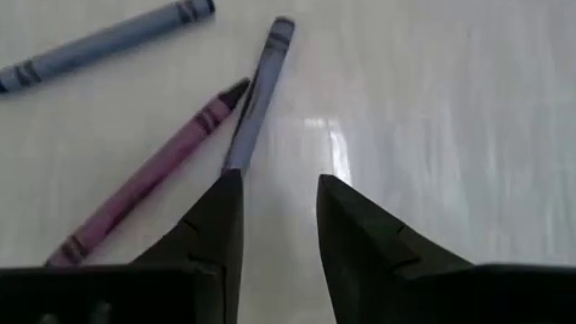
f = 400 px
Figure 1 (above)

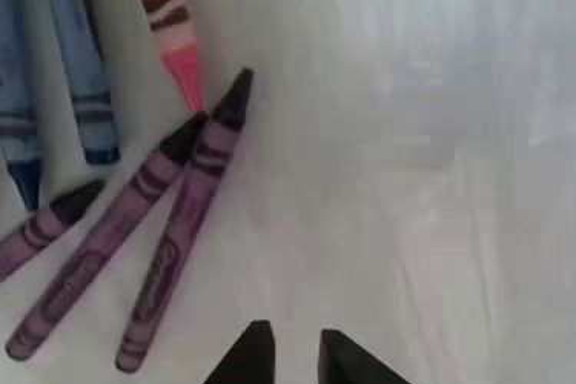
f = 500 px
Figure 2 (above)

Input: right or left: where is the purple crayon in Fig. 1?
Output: Left.
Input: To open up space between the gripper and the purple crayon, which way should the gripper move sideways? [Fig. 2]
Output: Right.
